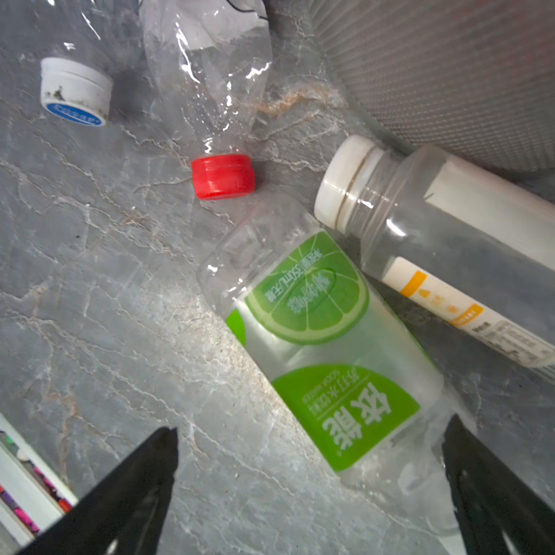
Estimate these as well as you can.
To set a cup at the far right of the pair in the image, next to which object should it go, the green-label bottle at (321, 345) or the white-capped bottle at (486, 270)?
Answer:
the white-capped bottle
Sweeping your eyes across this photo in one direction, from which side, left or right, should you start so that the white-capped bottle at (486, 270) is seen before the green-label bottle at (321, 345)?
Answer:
right
